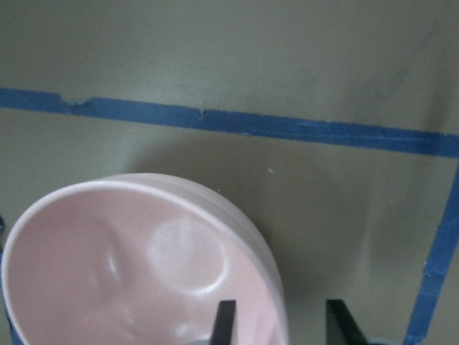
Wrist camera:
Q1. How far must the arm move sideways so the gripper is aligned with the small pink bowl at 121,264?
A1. Should be 8.6 cm to the left.

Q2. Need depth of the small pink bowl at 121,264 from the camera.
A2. Close to 20.4 cm.

